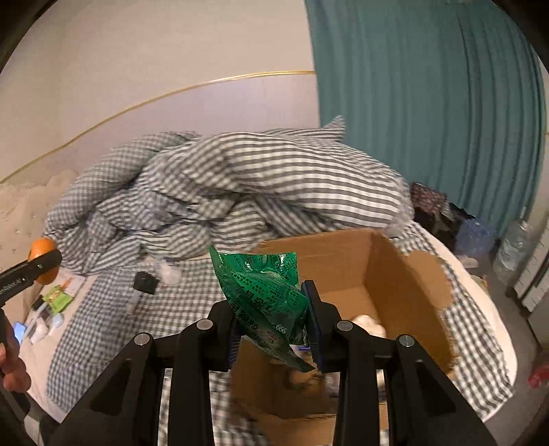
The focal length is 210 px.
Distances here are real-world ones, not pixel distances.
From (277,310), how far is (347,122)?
151.6cm

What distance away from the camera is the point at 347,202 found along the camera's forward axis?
35.4 centimetres

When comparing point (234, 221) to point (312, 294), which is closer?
point (312, 294)

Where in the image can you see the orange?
[41, 246]

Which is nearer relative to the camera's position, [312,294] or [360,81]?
[312,294]

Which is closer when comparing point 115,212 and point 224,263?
point 224,263

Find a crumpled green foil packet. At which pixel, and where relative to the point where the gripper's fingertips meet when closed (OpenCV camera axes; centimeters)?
[264, 295], offset (-0.6, -0.8, -4.1)

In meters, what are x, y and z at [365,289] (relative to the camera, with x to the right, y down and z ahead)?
(0.194, 0.126, 0.414)

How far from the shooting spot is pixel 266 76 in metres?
1.044

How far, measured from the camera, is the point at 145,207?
55.0 centimetres

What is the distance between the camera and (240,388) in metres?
0.189

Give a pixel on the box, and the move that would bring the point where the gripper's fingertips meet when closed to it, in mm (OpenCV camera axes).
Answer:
(377,292), offset (196, 82, 232)

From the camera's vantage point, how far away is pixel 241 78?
3.414ft

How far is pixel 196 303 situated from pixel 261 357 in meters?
0.238

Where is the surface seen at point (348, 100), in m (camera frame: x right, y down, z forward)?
(0.501, -0.885, 1.193)

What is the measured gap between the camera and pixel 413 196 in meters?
1.652

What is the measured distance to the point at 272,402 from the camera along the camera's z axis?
0.243 metres

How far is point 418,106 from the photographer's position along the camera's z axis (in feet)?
3.955

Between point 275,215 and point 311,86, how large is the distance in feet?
3.574

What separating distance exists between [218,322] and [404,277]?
292mm
